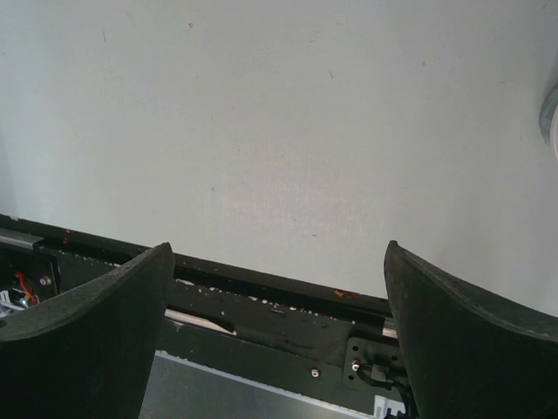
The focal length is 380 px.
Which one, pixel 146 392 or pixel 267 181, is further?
pixel 146 392

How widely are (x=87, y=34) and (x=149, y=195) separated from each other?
0.18 metres

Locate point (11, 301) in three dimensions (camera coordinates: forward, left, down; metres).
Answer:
(0.594, 0.425, 0.146)

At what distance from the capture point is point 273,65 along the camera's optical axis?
1.125ft

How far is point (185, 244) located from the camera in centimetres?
44.4

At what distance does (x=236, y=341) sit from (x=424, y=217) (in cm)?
26.6

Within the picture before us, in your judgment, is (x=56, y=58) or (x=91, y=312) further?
(x=56, y=58)

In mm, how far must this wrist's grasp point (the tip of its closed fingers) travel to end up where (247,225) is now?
259

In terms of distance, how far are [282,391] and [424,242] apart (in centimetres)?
25.7

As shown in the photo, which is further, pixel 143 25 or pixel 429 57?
pixel 143 25

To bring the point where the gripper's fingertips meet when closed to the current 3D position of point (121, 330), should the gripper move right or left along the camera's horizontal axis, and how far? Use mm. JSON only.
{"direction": "left", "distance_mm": 42}

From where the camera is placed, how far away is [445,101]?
30.5 centimetres

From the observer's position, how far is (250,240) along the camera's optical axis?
0.41 meters

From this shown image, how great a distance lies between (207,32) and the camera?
35.4 centimetres

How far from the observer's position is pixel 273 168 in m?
0.38

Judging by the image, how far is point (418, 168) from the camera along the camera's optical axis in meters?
0.33

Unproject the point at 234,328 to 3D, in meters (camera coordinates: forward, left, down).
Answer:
(0.453, 0.053, 0.144)

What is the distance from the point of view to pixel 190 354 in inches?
19.29

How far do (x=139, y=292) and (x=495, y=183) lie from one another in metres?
0.30

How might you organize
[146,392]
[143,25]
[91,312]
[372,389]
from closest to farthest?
[91,312], [143,25], [372,389], [146,392]

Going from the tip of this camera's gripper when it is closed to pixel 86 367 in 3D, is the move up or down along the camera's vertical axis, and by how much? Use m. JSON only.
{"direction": "down", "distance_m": 0.018}

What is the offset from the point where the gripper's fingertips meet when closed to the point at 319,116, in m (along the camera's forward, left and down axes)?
(0.194, -0.038, -0.102)

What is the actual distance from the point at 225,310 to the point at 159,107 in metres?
0.24

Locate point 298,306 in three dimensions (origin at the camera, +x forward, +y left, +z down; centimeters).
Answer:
(41.6, -2.2, 10.8)

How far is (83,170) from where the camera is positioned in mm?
460

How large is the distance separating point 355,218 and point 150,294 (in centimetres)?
26.7

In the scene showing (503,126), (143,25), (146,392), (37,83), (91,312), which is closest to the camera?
(91,312)
